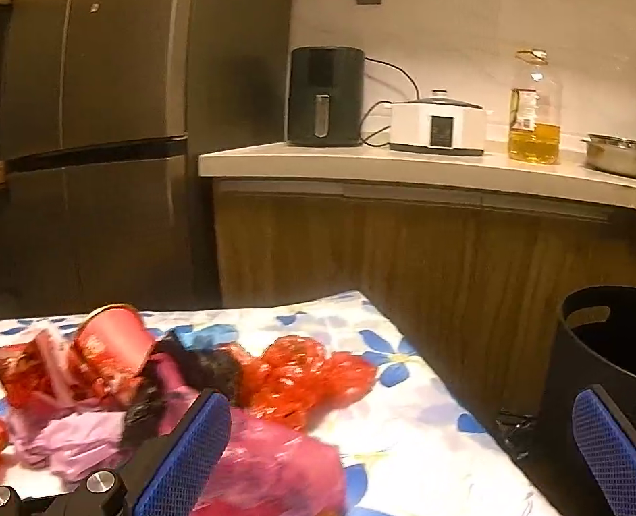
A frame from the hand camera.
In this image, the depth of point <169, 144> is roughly 32.7 inches.
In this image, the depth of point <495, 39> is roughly 45.2 inches.
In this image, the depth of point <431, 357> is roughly 37.1 inches.
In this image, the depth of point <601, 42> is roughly 40.6 inches.
